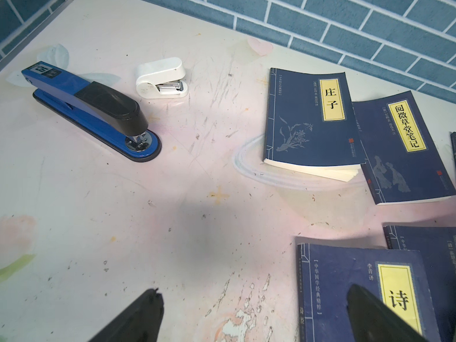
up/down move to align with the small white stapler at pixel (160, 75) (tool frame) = 85 mm up
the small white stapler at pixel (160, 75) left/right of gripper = left
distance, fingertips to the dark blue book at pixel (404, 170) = 319 mm
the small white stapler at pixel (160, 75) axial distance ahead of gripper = 215 mm
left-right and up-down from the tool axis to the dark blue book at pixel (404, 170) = 233 mm right / 39 mm down
